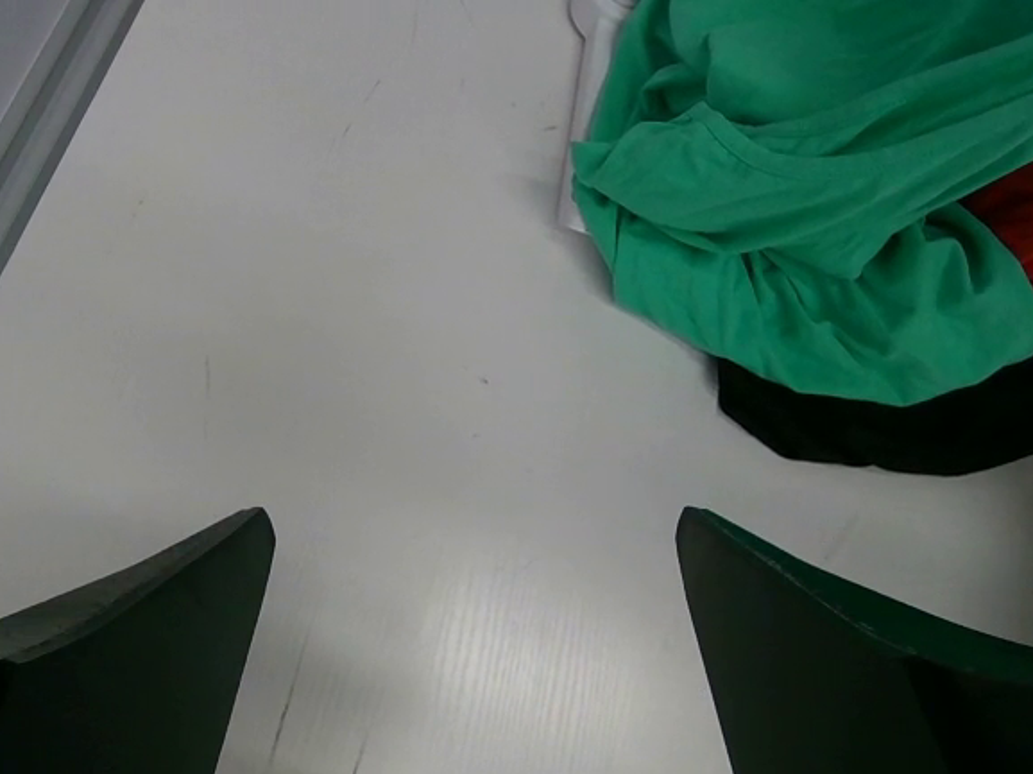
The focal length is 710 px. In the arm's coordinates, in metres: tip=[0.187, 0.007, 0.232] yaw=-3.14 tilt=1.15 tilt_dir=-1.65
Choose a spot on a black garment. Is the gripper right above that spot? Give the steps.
Black garment: pixel (987, 425)
Where the gripper would land: (397, 582)
Gap right in the picture ≈ 0.361 m
Gap up in the picture ≈ 0.096 m
Picture right, in the arm's axes = (cos(yaw), sin(yaw)) = (cos(-3.14), sin(-3.14)) = (-1.000, -0.002)
Picture up, in the arm's axes = (-sin(yaw), cos(yaw)) = (0.002, -1.000)
Move = gap right * picture right + gap up * picture up = 0.361 * (-1.000, -0.002) + 0.096 * (0.002, -1.000) = (-0.361, -0.097) m
New position = tip + move = (0.187, 0.007) + (-0.361, -0.097) = (-0.174, -0.090) m
Distance to move = sqrt((-0.361)^2 + (-0.097)^2) = 0.374 m
Lined up (within 0.02 m)? 0.374 >= 0.02, so no
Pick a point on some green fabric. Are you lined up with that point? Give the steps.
Green fabric: pixel (781, 156)
Where the gripper would land: (397, 582)
Gap right in the picture ≈ 0.163 m
Gap up in the picture ≈ 0.188 m
Picture right, in the arm's axes = (cos(yaw), sin(yaw)) = (cos(-3.14), sin(-3.14)) = (-1.000, -0.002)
Picture up, in the arm's axes = (-sin(yaw), cos(yaw)) = (0.002, -1.000)
Move = gap right * picture right + gap up * picture up = 0.163 * (-1.000, -0.002) + 0.188 * (0.002, -1.000) = (-0.163, -0.188) m
New position = tip + move = (0.187, 0.007) + (-0.163, -0.188) = (0.024, -0.181) m
Distance to move = sqrt((-0.163)^2 + (-0.188)^2) = 0.249 m
Lined up (within 0.02 m)? 0.249 >= 0.02, so no
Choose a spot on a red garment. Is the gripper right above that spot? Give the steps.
Red garment: pixel (1010, 205)
Where the gripper would land: (397, 582)
Gap right in the picture ≈ 0.310 m
Gap up in the picture ≈ 0.192 m
Picture right, in the arm's axes = (cos(yaw), sin(yaw)) = (cos(-3.14), sin(-3.14)) = (-1.000, -0.002)
Picture up, in the arm's axes = (-sin(yaw), cos(yaw)) = (0.002, -1.000)
Move = gap right * picture right + gap up * picture up = 0.310 * (-1.000, -0.002) + 0.192 * (0.002, -1.000) = (-0.310, -0.193) m
New position = tip + move = (0.187, 0.007) + (-0.310, -0.193) = (-0.123, -0.186) m
Distance to move = sqrt((-0.310)^2 + (-0.193)^2) = 0.365 m
Lined up (within 0.02 m)? 0.365 >= 0.02, so no
